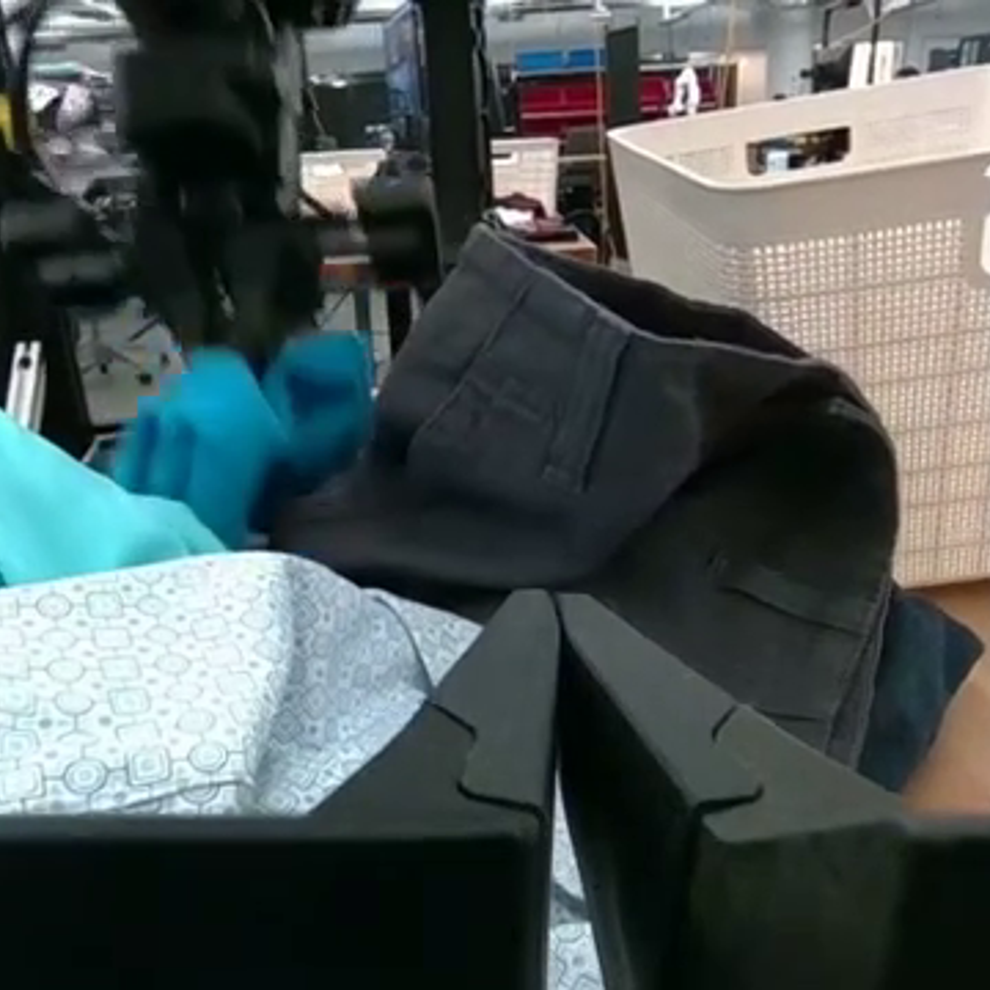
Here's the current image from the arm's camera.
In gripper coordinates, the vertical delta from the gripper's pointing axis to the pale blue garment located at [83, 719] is 48 millimetres down.
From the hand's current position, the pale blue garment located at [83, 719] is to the left.
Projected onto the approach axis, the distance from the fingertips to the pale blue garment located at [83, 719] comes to 56 millimetres.
